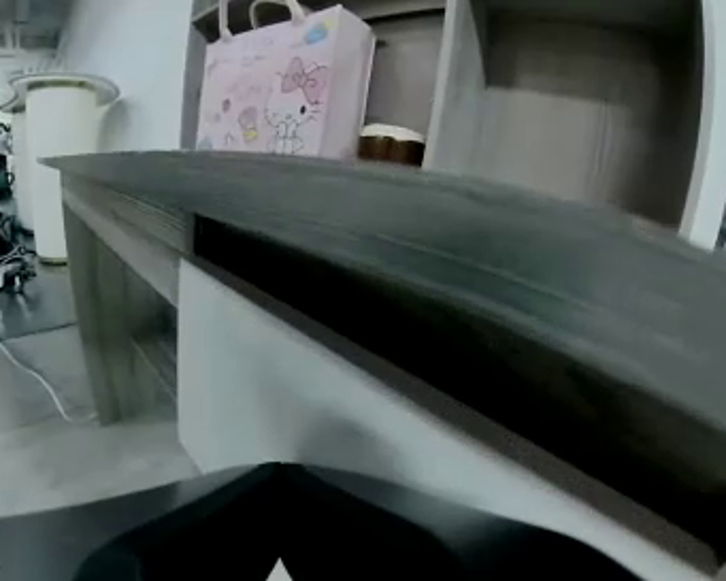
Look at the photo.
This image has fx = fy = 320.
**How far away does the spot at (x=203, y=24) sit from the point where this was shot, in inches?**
It's about 21.6 in away.

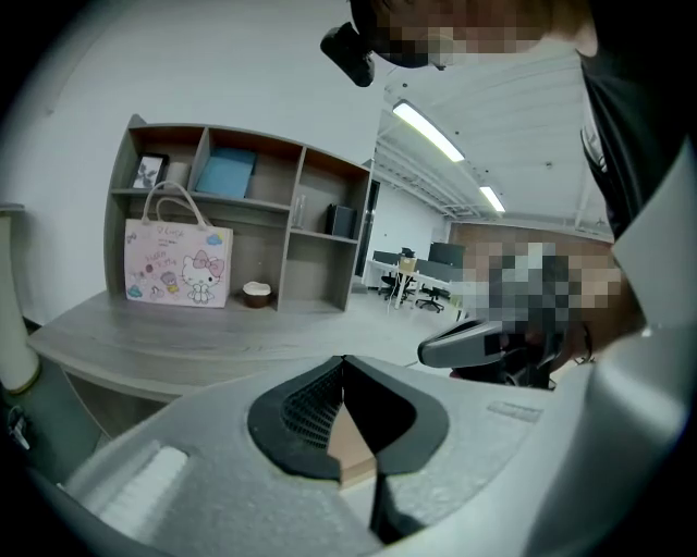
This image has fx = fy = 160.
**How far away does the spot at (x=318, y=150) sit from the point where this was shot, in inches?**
It's about 18.2 in away.

